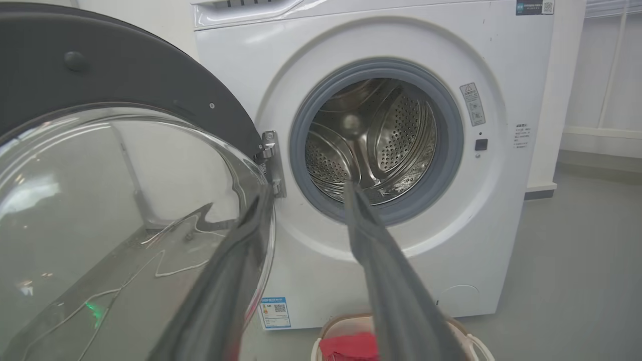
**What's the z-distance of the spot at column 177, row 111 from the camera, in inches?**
Roughly 11.3in.

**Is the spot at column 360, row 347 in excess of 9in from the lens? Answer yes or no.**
yes

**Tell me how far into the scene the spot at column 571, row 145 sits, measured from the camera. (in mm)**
I'd estimate 1406mm.

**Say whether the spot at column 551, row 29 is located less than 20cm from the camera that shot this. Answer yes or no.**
no

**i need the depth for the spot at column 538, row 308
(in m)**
Around 0.634m.

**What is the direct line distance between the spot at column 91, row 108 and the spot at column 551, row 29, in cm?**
Straight line: 64.2cm.

